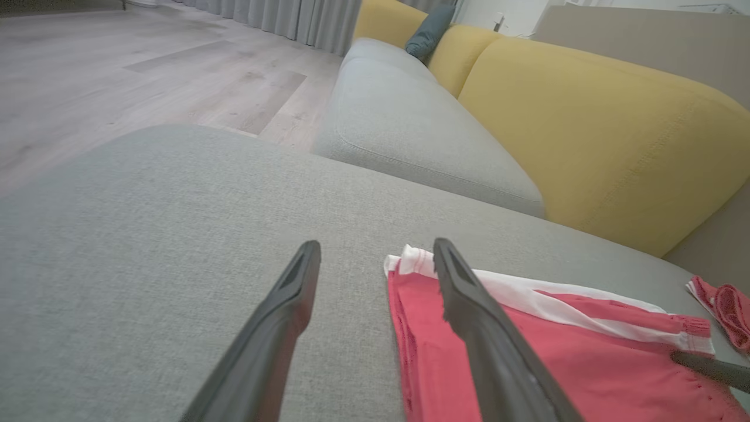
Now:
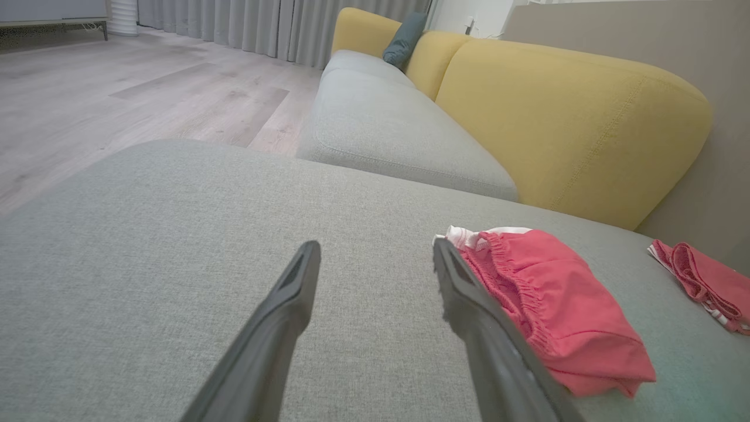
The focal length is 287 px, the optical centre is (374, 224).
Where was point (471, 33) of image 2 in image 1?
[500, 30]
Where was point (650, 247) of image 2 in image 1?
[689, 284]
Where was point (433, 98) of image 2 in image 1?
[456, 96]
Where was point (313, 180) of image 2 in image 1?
[337, 184]
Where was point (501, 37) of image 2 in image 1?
[533, 37]
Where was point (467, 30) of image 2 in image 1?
[496, 27]
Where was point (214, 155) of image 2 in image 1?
[229, 148]
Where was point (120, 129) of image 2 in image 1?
[131, 104]
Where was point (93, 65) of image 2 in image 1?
[109, 35]
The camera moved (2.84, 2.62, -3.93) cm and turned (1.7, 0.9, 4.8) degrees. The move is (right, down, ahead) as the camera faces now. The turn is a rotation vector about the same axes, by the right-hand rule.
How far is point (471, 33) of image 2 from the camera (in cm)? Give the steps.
Match in image 1: (500, 30)
Lens distortion: small
Without the rotation = (500, 30) rotated by (-1.7, -0.9, -4.8) degrees = (476, 34)
Parallax in x = 476 − 471 = 5 px, too small to triangulate
Depth ≈ 201.9 cm
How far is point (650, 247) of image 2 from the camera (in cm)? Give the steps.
Match in image 1: (689, 284)
Lens distortion: too large to triangulate
Depth ≈ 48.1 cm
